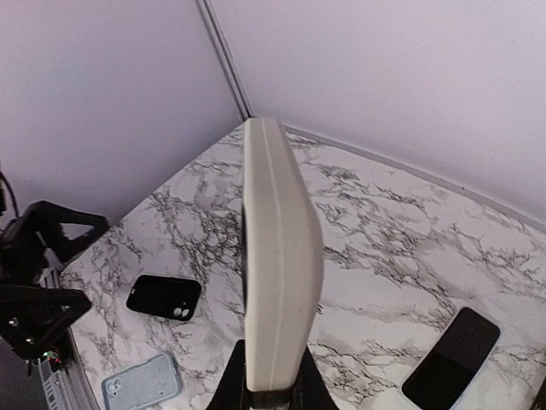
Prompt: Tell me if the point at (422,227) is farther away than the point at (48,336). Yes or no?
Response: Yes.

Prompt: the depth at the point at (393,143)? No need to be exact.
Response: Roughly 56 cm.

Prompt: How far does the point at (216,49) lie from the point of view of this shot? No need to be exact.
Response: Roughly 76 cm.

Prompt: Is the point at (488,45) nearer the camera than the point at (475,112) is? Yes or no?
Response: Yes.

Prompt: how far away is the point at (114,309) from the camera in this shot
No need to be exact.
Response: Roughly 50 cm.

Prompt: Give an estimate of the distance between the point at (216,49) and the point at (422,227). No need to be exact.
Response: Roughly 71 cm.

